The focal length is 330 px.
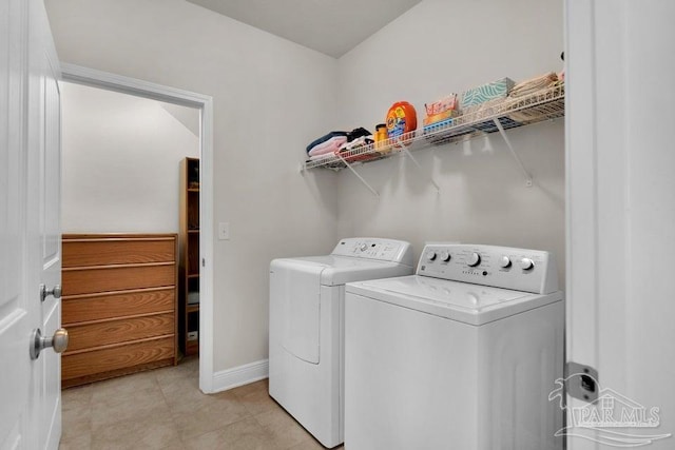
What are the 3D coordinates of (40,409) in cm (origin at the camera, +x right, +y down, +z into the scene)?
(-97, 60, 107)

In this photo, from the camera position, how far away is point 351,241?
94.2 inches

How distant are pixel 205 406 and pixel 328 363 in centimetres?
97

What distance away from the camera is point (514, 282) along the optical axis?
52.2 inches

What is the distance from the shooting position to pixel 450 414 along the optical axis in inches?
40.6

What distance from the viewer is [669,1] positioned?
394mm

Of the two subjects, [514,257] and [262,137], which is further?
[262,137]

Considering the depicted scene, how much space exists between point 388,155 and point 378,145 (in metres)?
0.24

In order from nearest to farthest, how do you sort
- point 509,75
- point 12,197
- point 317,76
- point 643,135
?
point 643,135 → point 12,197 → point 509,75 → point 317,76

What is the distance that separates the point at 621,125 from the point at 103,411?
2.71 meters

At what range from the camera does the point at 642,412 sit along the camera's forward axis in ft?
1.32

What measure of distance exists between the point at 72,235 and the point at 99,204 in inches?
24.7

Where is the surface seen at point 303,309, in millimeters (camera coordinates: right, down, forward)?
(-186, 458, 1791)

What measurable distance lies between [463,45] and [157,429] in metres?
2.76

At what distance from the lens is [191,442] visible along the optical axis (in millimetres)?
1713

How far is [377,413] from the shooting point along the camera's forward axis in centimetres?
130

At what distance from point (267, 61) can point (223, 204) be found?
115 centimetres

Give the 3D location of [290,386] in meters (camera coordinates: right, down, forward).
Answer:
(-0.27, 0.93, 1.91)

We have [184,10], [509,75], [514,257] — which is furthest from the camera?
[184,10]

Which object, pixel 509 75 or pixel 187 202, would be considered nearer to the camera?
pixel 509 75

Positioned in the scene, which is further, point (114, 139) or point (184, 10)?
point (114, 139)

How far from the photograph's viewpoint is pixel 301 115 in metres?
2.67

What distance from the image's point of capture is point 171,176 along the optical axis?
326 centimetres
